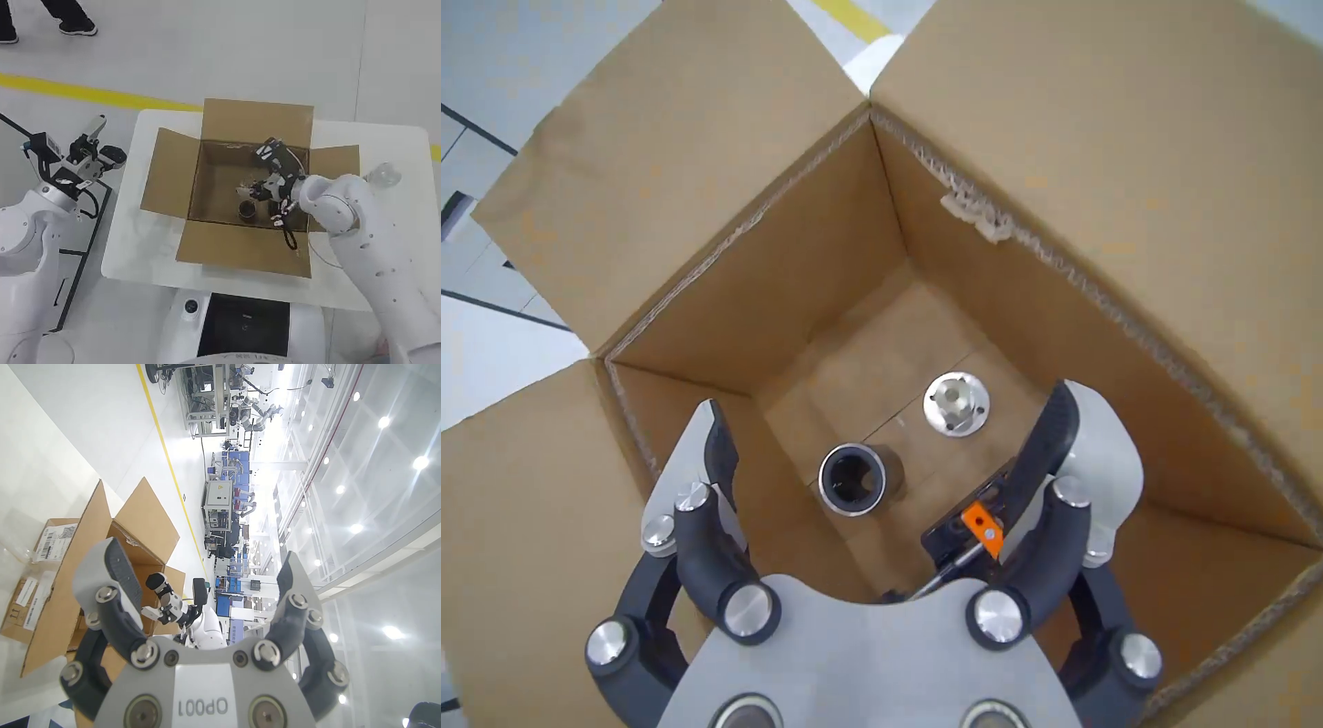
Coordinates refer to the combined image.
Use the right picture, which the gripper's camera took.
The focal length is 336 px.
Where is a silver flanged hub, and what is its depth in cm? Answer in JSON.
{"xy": [957, 407], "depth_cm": 28.7}
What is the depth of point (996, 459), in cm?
27.9
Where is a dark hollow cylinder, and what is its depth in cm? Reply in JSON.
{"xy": [856, 482], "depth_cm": 26.2}
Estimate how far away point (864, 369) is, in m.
0.323
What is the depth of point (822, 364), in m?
0.336
